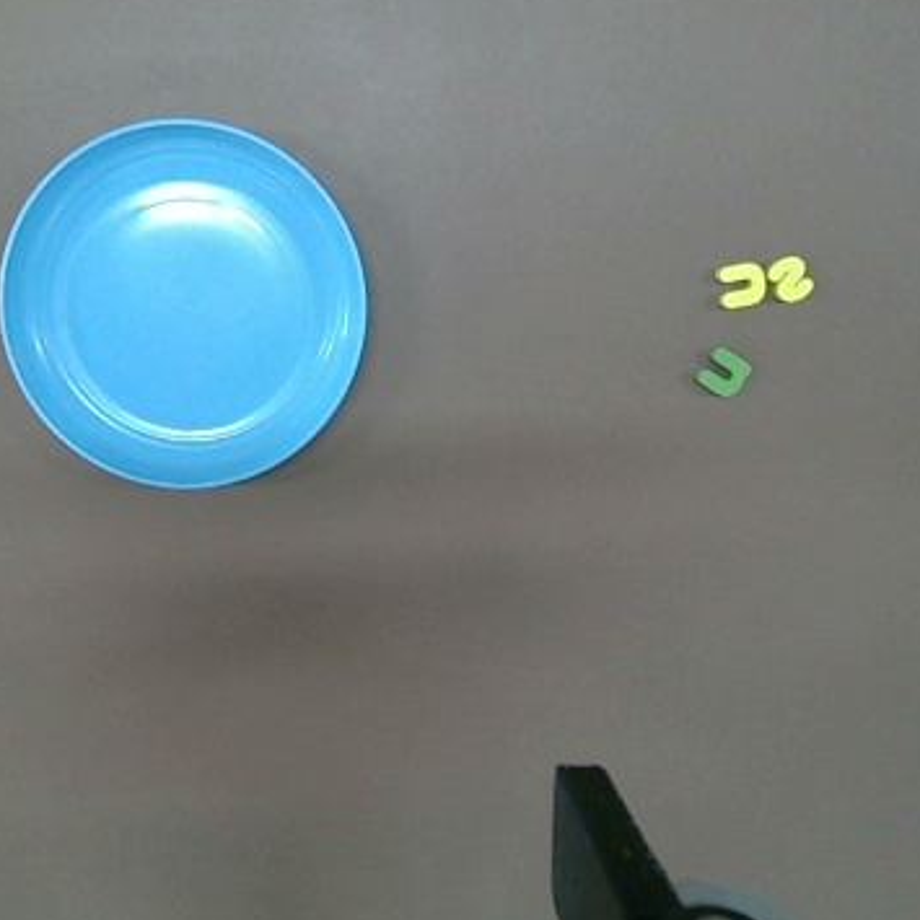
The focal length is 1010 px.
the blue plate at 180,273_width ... 20 centimeters.
